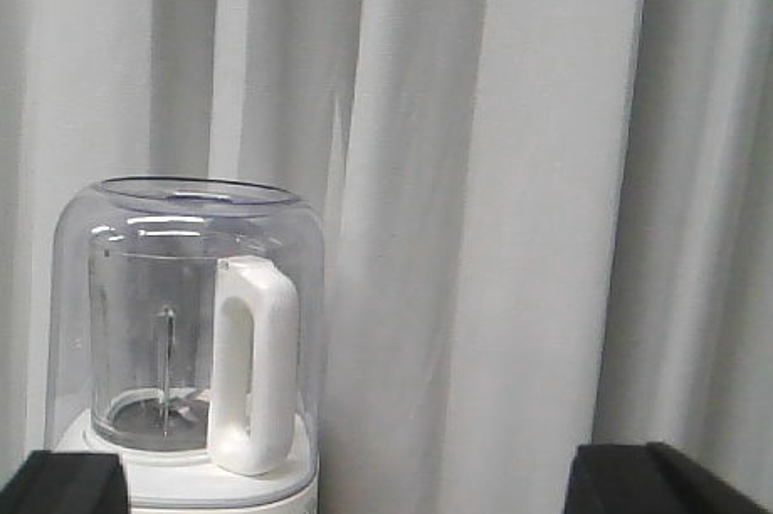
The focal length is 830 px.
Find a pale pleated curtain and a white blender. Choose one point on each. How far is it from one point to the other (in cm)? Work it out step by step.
Pale pleated curtain: pixel (518, 158), depth ≈ 72.3 cm
White blender: pixel (194, 462), depth ≈ 58.9 cm
Difference in the image plane ≈ 34.7 cm
Depth difference = 72.3 − 58.9 = 13.4 cm
Total distance = √(difference in the image plane² + depth difference²) = √(34.7² + 13.4²) = 37.2 cm
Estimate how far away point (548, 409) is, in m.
0.748
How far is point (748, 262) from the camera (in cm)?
76.4
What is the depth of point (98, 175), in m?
0.677
